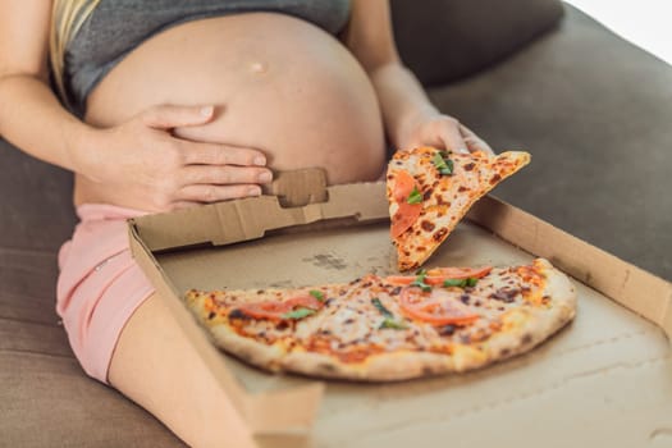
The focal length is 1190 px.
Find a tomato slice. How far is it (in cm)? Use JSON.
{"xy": [279, 307], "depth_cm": 91.5}
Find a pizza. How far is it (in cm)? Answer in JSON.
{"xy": [392, 320], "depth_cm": 88.8}
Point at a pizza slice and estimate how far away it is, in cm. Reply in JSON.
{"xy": [438, 195], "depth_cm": 105.4}
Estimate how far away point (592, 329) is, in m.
0.914
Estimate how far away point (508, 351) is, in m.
0.862
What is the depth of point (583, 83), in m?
1.550
